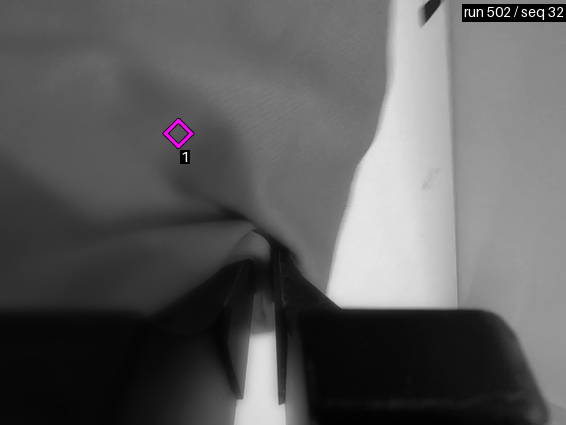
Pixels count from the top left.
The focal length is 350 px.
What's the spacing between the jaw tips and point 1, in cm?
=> 6.1 centimeters.
